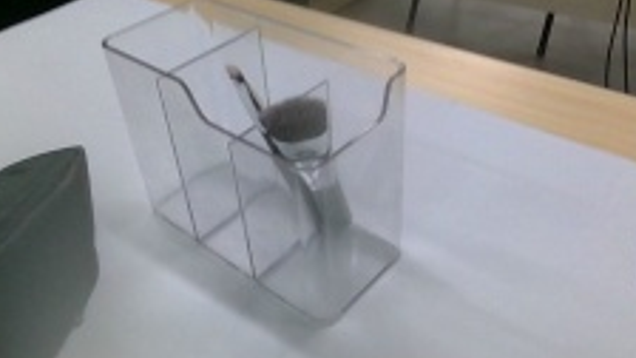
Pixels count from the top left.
Question: Determine whether the organizer at pixel (296, 211) is narrower than 0.2 meters. Return a boolean.
Answer: True

Question: Please tell me the depth of the organizer at pixel (296, 211) as seen from the camera. (in metres)
Answer: 0.229

